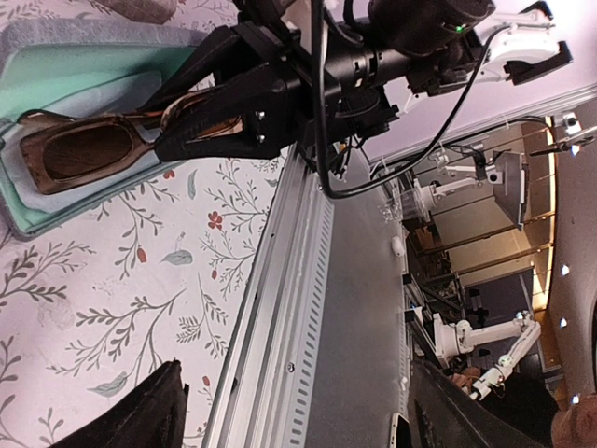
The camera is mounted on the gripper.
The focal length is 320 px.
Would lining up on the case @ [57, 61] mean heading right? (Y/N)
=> N.
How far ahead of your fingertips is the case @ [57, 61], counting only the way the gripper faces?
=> About 2.7 in.
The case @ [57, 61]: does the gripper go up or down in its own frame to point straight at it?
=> Up.
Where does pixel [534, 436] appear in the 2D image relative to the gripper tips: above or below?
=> Below.
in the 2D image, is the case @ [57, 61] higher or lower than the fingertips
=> Higher.
